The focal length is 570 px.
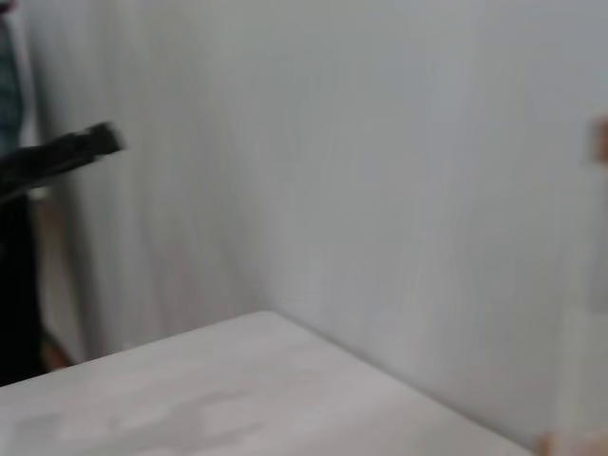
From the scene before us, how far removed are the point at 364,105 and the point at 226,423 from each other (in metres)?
0.375

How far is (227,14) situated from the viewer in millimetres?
852

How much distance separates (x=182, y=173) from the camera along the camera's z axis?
1089 millimetres

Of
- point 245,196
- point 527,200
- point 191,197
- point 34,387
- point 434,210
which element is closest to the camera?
point 527,200

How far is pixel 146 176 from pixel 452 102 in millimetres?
855

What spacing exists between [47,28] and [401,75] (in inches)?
57.07

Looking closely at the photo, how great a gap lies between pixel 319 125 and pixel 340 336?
0.910ft

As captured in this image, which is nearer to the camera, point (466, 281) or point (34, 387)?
point (466, 281)

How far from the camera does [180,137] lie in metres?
1.068

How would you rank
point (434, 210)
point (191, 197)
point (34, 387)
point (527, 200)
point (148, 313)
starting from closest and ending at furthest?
point (527, 200), point (434, 210), point (34, 387), point (191, 197), point (148, 313)

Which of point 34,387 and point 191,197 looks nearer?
point 34,387

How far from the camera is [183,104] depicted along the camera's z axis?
103.0cm

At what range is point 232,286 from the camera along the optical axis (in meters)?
1.003

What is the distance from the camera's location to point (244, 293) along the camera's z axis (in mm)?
970

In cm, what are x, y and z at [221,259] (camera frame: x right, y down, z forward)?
(-15.7, 5.4, 101.6)

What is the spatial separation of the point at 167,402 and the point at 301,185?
12.53 inches

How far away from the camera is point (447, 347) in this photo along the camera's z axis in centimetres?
60.8

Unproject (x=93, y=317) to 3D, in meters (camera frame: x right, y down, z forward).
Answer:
(-0.697, 0.284, 1.863)

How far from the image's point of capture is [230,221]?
0.966 metres

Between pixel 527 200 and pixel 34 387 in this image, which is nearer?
pixel 527 200

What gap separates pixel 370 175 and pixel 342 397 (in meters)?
0.252

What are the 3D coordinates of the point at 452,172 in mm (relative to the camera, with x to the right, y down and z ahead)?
(138, -55, 558)

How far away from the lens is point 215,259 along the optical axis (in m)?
1.042
